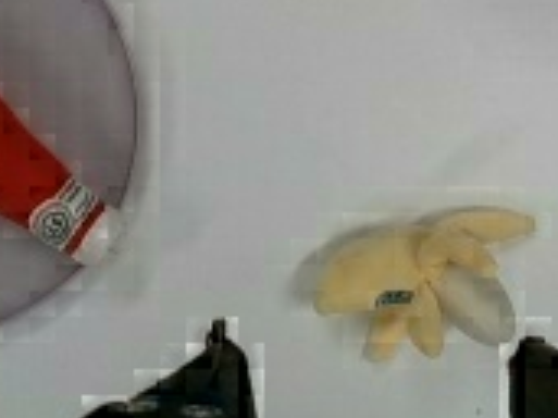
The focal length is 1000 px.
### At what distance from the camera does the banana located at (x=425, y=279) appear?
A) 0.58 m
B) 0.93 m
A

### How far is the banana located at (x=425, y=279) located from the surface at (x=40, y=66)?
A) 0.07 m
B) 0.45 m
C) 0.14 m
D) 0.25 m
D

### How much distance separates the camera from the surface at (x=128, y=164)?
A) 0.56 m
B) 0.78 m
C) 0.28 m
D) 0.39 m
A

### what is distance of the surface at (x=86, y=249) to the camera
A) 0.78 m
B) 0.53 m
B

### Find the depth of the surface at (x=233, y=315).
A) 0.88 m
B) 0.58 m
B

